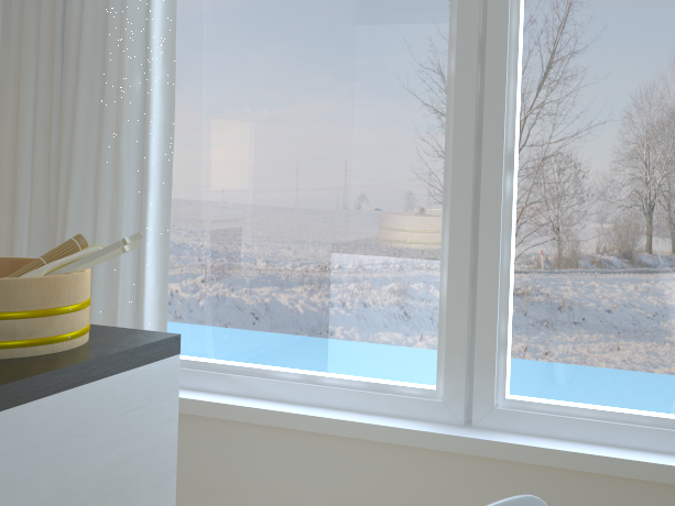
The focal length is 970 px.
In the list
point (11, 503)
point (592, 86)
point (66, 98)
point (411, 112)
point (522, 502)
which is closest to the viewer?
point (522, 502)

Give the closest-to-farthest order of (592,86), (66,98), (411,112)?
1. (592,86)
2. (411,112)
3. (66,98)

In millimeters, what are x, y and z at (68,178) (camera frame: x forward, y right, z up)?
(3168, -873, 243)

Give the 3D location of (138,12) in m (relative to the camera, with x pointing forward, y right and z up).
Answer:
(3.08, -0.64, 0.77)

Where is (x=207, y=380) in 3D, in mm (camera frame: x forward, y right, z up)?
(3214, -422, -411)

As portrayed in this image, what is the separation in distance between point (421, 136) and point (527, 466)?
3.27ft

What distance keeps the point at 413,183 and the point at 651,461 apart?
1.02 meters

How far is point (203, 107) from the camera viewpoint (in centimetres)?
319

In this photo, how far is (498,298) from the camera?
2.83 meters

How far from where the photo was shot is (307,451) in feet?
9.94

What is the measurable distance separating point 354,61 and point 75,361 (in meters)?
1.59

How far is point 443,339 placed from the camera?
292cm

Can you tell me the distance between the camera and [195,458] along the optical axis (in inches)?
125

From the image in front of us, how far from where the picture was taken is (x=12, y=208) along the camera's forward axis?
3.31 metres

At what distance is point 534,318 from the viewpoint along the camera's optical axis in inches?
111

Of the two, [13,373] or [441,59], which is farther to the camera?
[441,59]

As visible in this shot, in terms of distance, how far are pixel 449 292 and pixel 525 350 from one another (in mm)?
274

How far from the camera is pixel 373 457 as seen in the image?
9.67 ft

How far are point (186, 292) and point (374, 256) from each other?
0.68 metres

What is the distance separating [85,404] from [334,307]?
4.70 ft

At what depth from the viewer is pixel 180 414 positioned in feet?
10.5

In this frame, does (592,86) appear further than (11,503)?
Yes

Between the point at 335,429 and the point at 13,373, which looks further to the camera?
the point at 335,429
